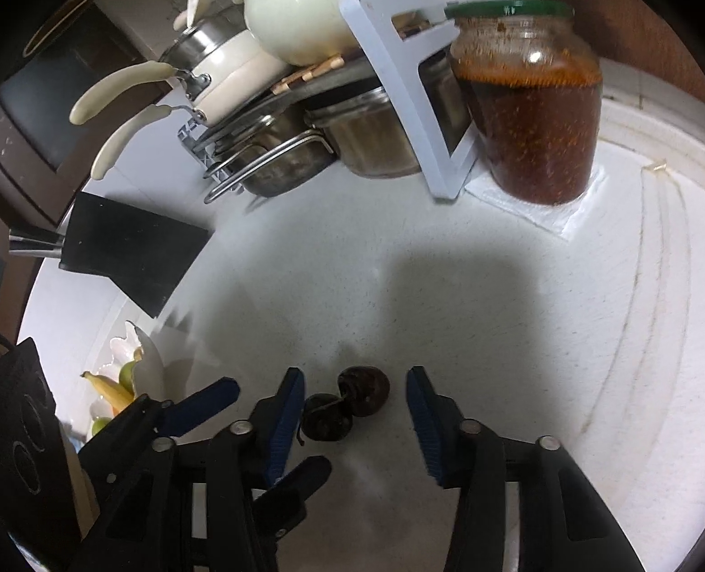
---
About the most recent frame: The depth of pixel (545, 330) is 12.3 centimetres.
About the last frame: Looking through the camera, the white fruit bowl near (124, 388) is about 21.4 centimetres away.
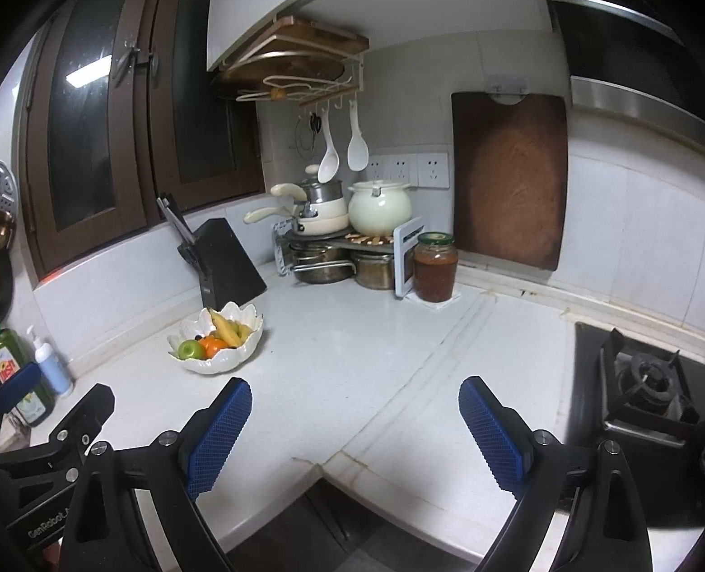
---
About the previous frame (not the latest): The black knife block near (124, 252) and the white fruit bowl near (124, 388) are 19.9 centimetres apart.
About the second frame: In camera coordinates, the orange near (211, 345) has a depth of 44.4 centimetres.
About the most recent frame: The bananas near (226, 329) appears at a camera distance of 46.5 centimetres.
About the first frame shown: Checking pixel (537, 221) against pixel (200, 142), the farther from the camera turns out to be pixel (200, 142).
